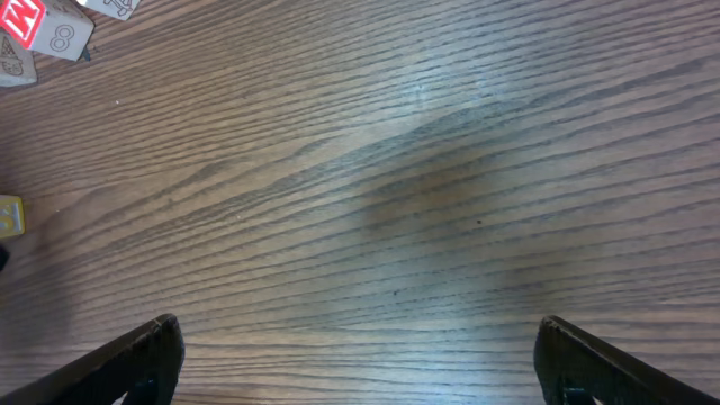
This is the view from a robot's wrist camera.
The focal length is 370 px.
1. For alignment with the cream cube seen at [62, 39], would you move the gripper left or right?
left
2. In its own camera frame, must the tool tip rise or drop to point straight at the cream cube seen at [62, 39]?
up
3. Along the approach axis only, how far from the fingertips to the cream cube seen at [62, 39]? Report lengths in centimeters. Roughly is fine. Number only.
19
